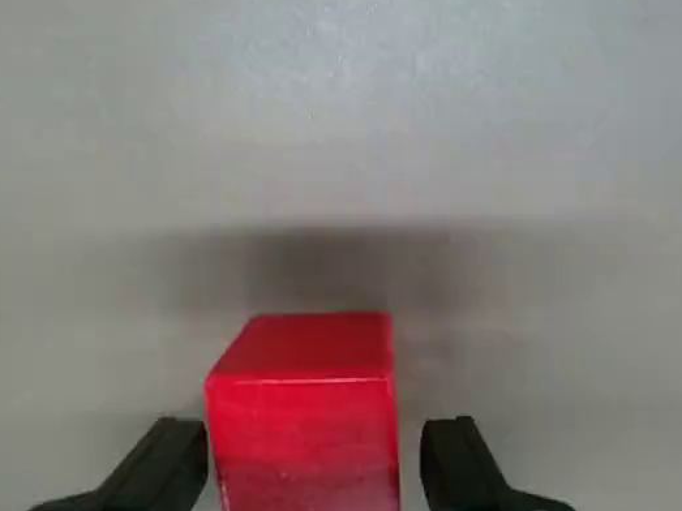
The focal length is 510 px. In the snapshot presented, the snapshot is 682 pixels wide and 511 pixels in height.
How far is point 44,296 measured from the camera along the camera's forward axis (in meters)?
0.179

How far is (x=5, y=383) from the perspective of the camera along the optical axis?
0.187 meters

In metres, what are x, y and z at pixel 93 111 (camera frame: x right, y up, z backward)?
(-0.080, 0.047, -0.165)

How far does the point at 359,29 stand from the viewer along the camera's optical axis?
6.09 inches

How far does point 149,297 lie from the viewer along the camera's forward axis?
0.177 meters

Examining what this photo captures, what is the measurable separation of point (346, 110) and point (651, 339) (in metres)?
0.127

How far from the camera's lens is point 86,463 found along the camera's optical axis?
0.629ft

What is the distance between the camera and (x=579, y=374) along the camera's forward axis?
6.73 inches

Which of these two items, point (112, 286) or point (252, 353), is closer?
point (252, 353)

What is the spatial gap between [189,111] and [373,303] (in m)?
0.086

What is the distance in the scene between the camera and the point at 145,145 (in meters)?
0.166

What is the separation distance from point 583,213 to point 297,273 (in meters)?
0.095

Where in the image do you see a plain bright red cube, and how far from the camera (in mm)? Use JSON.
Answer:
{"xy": [308, 441], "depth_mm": 123}

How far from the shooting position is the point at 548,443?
177 mm

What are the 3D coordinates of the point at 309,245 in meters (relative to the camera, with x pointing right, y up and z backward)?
(-0.010, 0.003, -0.169)

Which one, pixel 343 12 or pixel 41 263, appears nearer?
pixel 343 12

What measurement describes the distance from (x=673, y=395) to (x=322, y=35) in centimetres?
16.8

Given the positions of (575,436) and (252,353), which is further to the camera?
(575,436)
